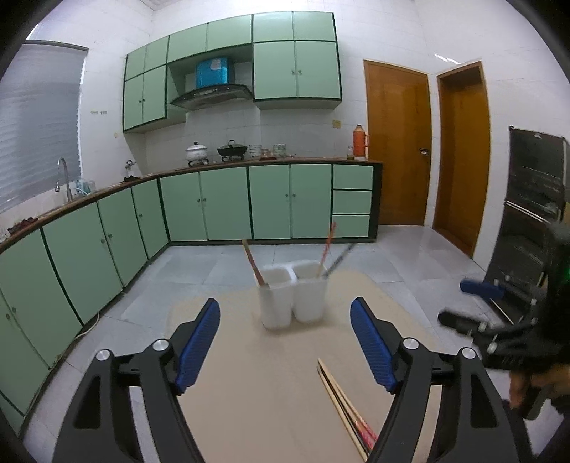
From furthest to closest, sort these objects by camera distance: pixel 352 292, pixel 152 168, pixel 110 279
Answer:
pixel 152 168 > pixel 110 279 > pixel 352 292

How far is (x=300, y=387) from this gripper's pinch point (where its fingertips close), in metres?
0.293

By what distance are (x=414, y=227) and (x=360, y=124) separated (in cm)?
143.9

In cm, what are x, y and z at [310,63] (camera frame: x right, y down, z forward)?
(22.7, -159.9, 145.4)

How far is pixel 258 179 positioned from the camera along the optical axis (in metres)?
1.847

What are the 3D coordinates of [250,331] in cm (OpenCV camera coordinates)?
(-7.6, 19.7, 45.6)

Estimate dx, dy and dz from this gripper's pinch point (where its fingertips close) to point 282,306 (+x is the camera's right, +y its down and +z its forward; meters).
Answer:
(-0.004, 0.098, 0.309)

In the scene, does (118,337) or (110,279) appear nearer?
(118,337)

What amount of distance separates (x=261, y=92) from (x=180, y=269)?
1.700 m

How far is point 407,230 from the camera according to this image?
2341mm

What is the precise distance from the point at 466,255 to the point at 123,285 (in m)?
3.157

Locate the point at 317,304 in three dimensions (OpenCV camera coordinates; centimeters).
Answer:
(7.3, 13.7, 46.4)

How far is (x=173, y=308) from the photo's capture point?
51.6 cm

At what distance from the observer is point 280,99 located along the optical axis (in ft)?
5.360

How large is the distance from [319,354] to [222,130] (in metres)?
2.421

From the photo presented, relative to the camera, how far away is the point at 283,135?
7.093ft

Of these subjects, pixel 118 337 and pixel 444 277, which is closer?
pixel 118 337

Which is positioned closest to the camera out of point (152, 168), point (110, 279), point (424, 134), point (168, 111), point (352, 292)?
point (352, 292)

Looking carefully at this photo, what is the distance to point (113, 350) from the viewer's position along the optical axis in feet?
2.744

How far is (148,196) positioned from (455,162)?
341.9 cm

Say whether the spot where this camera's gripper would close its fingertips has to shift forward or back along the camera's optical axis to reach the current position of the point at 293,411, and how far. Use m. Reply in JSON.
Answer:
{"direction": "forward", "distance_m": 0.146}

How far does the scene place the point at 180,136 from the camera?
217.0 centimetres

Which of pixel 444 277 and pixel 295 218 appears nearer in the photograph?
pixel 444 277

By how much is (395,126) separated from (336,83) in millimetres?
961

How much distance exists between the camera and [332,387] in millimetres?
314

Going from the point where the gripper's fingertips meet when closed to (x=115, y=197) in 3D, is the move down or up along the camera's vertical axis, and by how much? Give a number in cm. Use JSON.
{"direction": "up", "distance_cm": 37.3}

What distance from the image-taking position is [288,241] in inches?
82.14
